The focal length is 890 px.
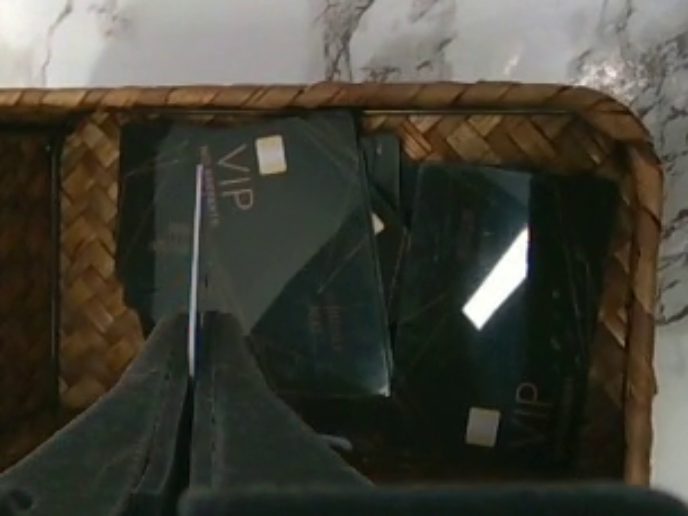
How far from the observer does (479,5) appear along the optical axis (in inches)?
10.29

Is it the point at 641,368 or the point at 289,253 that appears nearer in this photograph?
the point at 641,368

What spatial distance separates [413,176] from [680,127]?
2.88 inches

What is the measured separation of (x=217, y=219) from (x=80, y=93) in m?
0.079

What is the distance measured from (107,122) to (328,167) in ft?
0.273

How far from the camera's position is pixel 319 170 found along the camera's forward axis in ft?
0.878

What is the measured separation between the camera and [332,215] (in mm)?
269

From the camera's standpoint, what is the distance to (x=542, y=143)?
25.7cm

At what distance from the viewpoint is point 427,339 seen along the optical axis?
0.267 m

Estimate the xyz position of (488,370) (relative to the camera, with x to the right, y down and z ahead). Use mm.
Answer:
(41, 32, 263)

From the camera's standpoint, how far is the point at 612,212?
0.818 feet

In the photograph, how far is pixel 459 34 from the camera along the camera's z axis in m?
0.264

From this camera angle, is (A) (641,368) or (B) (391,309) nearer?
(A) (641,368)

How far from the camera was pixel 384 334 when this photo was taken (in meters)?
0.269

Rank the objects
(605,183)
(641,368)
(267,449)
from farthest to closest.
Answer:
(605,183) → (641,368) → (267,449)

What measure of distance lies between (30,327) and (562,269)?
0.173 meters

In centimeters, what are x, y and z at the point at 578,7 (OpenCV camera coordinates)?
(6.5, -7.1, 25.4)

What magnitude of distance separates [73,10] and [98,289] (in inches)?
3.86

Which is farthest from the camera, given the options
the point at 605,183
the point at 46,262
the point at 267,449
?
the point at 46,262

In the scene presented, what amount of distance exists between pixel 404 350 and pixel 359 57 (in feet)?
0.295

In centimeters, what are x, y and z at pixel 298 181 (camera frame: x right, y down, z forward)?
(-1.4, -2.4, 27.0)

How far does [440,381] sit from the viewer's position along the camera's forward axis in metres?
0.267

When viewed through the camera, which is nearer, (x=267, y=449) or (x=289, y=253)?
(x=267, y=449)
